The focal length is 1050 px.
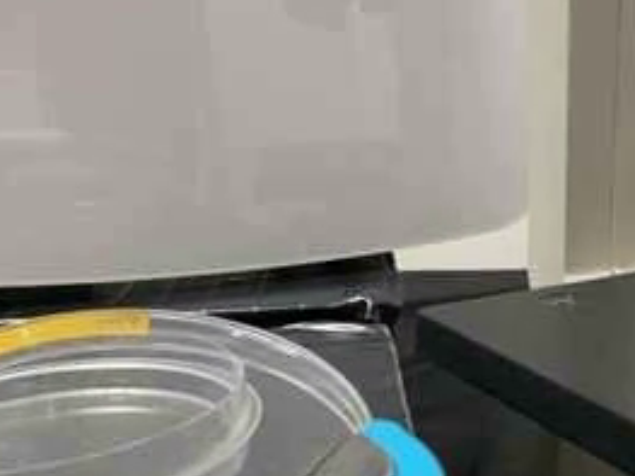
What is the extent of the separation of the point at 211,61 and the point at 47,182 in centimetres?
7.3

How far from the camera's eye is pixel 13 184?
0.391 metres

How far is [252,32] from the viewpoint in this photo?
38.8 cm

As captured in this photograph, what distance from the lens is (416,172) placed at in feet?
1.356

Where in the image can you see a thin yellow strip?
[39, 337]

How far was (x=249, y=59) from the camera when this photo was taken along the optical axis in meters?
0.390

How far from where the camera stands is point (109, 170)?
1.295 ft

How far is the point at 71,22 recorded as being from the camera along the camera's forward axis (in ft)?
1.239

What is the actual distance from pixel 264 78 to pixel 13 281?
0.383ft

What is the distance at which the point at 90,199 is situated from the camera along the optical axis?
0.397m

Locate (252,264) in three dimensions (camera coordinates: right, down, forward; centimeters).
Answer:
(-2.5, 1.1, 41.2)

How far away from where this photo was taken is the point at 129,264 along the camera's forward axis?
0.405m

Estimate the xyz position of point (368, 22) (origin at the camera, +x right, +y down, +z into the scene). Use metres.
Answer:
(0.019, -0.077, 0.393)
